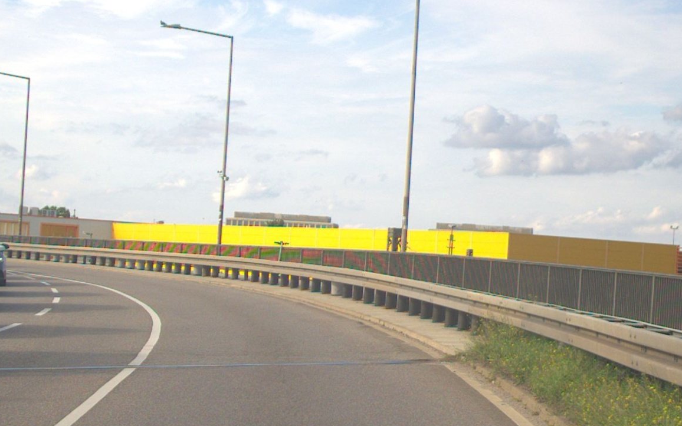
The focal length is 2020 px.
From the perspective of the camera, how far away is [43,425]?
51.5ft

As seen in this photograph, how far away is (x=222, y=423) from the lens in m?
16.1

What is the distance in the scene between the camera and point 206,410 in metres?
17.2

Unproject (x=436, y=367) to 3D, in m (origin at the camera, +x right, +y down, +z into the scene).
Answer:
(1.10, 1.78, 23.25)

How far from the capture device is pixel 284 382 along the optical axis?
20269mm

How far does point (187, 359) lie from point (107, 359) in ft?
3.12

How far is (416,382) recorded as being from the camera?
68.1 feet

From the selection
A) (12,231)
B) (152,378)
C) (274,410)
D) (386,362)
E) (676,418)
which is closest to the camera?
(676,418)

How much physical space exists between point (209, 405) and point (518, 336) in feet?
21.0

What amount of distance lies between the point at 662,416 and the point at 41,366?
11.2 m

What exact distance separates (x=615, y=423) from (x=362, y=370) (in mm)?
9143

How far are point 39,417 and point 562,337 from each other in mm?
7622

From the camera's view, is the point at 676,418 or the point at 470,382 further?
the point at 470,382

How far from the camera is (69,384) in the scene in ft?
64.6

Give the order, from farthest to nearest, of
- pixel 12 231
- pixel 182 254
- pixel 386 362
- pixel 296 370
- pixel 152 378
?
pixel 182 254 → pixel 12 231 → pixel 386 362 → pixel 296 370 → pixel 152 378

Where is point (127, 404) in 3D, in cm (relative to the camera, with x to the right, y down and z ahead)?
(-186, 166, 1758)

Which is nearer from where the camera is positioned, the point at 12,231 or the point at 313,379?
the point at 313,379

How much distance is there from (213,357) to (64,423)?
8.38 metres

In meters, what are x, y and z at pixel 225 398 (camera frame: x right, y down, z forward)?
(-1.06, 1.69, 18.45)

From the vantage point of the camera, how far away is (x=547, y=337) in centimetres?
2315

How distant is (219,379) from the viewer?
20792mm

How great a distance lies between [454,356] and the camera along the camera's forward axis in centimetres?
2531

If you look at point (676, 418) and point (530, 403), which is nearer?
point (676, 418)
